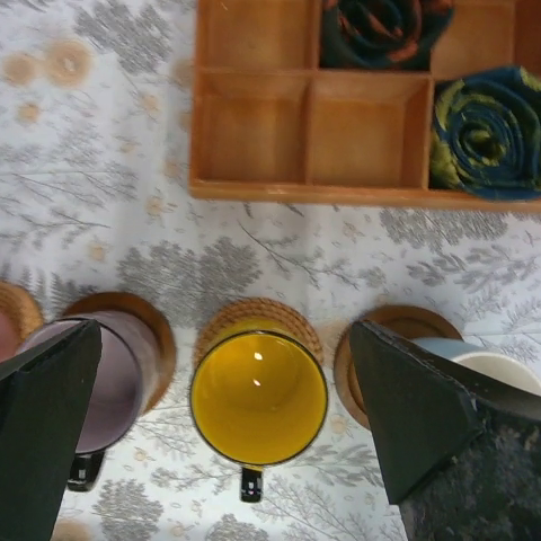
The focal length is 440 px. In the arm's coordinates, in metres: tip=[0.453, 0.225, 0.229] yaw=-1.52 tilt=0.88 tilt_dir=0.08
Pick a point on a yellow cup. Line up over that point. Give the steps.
Yellow cup: pixel (259, 397)
Going straight down, the gripper lands at: (237, 300)
Offset right in the picture ≈ 0.019 m
Offset up in the picture ≈ -0.079 m
Picture right, in the arm's axes = (cos(yaw), sin(yaw)) = (cos(-1.52), sin(-1.52)) = (0.051, -0.999)
Picture up, in the arm's axes = (-sin(yaw), cos(yaw)) = (0.999, 0.051)
Move = offset right × picture right + offset up × picture up = 0.019 × (0.051, -0.999) + (-0.079) × (0.999, 0.051) = (-0.078, -0.023) m
Target = tip + move = (0.453, 0.225) + (-0.078, -0.023) = (0.375, 0.202) m
Distance to move = √((-0.078)² + (-0.023)²) = 0.081 m
Lined up already (within 0.02 m)? 0.081 ≥ 0.02, so no
